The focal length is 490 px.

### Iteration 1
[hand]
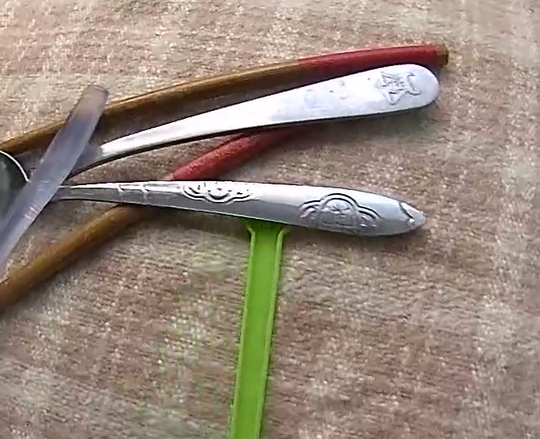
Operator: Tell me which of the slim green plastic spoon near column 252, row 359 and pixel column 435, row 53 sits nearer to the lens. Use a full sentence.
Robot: Comparing how far the slim green plastic spoon near column 252, row 359 and pixel column 435, row 53 are from the camera, the nearer is the slim green plastic spoon near column 252, row 359.

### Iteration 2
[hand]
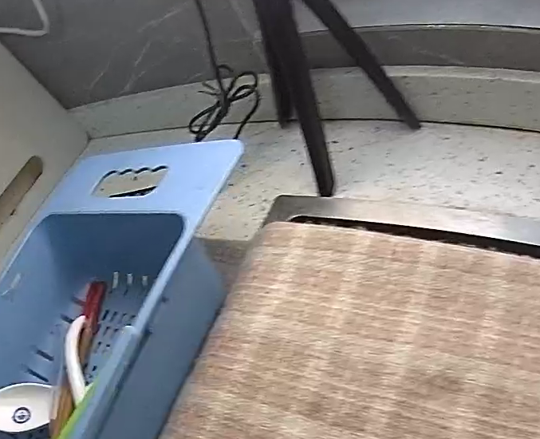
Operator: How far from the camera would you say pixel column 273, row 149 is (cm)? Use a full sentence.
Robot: Pixel column 273, row 149 is at a depth of 43.6 centimeters.

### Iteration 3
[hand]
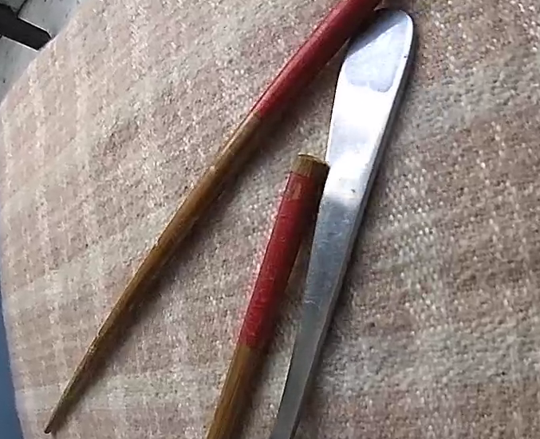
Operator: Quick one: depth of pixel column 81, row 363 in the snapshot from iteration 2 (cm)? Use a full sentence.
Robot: Pixel column 81, row 363 in the snapshot from iteration 2 appears at a camera distance of 32.9 centimeters.
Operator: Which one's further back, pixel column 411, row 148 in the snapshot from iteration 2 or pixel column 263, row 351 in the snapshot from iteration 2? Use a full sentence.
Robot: For pixel column 411, row 148 in the snapshot from iteration 2 versus pixel column 263, row 351 in the snapshot from iteration 2, the deeper object is pixel column 411, row 148 in the snapshot from iteration 2.
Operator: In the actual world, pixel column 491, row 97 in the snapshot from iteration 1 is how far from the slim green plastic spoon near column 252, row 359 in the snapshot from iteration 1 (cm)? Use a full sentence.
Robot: Measured in 3D, the distance from pixel column 491, row 97 in the snapshot from iteration 1 to the slim green plastic spoon near column 252, row 359 in the snapshot from iteration 1 is 10.8 centimeters.
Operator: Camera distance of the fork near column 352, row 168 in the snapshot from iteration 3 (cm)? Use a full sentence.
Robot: The distance between the lens and the fork near column 352, row 168 in the snapshot from iteration 3 is 10.5 centimeters.
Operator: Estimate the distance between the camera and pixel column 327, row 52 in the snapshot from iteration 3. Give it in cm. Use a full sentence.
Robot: The estimated depth of pixel column 327, row 52 in the snapshot from iteration 3 from the camera is 10.9 centimeters.
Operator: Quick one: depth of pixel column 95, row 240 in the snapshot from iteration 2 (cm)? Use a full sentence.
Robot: The depth of pixel column 95, row 240 in the snapshot from iteration 2 is 35.8 centimeters.
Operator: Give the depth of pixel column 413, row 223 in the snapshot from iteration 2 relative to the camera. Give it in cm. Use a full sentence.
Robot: The depth at pixel column 413, row 223 in the snapshot from iteration 2 is 32.3 centimeters.
